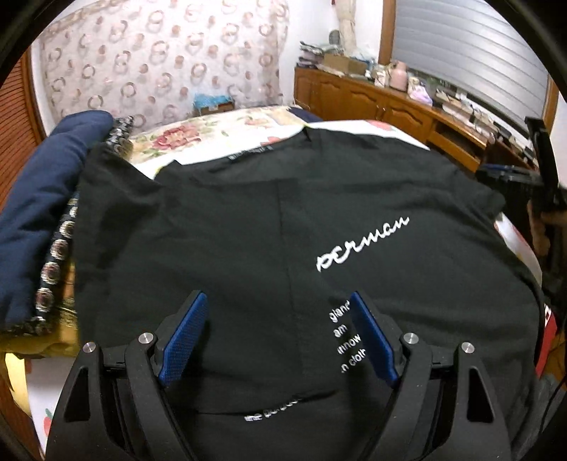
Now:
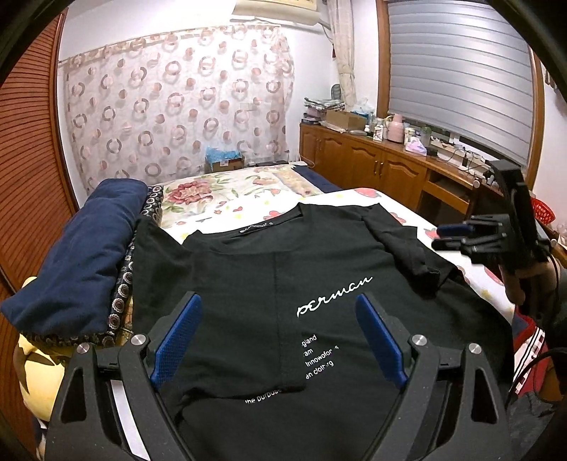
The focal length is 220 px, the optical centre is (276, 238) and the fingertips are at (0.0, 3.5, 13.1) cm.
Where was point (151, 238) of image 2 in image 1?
[104, 169]
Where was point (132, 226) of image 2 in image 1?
[83, 160]
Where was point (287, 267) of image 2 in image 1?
[296, 201]
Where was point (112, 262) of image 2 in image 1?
[45, 209]
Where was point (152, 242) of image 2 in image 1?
[104, 174]
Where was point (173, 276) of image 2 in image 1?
[132, 219]
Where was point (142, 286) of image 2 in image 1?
[86, 238]
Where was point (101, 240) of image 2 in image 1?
[37, 182]
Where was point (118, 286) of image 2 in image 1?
[52, 243]
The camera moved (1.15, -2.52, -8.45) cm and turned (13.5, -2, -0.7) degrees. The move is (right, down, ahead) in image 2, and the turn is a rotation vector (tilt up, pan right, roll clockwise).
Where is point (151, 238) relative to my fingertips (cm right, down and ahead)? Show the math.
In image 1: (104, 169)
Lens distortion: too large to triangulate
Estimated depth ≈ 23.7 cm
Right of the camera ≈ -15.2 cm
Down from the camera ≈ 0.0 cm
Offset = (right, down, depth) − fingertips = (-15.2, 0.0, 23.7) − (0.0, 3.5, 13.1) = (-15.2, -3.5, 10.6) cm
Between the fingers? no
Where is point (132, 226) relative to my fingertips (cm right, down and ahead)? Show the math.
In image 1: (83, 160)
Lens distortion: too large to triangulate
Estimated depth ≈ 24.2 cm
Right of the camera ≈ -18.8 cm
Down from the camera ≈ -1.6 cm
Offset = (right, down, depth) − fingertips = (-18.8, -1.6, 24.2) − (0.0, 3.5, 13.1) = (-18.8, -5.1, 11.1) cm
Between the fingers? no
